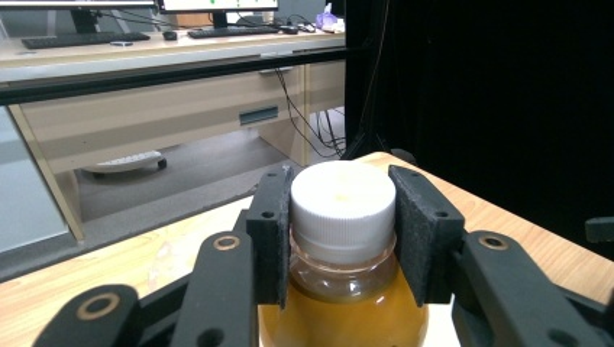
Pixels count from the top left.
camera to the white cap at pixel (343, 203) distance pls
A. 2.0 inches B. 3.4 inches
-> B.
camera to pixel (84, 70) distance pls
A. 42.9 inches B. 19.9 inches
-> A.
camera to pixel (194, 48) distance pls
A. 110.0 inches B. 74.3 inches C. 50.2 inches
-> C.
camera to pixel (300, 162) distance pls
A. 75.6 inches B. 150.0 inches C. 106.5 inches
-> A.
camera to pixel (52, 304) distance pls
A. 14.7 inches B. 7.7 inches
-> A.
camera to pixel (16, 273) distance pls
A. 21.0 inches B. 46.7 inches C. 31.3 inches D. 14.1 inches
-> B.
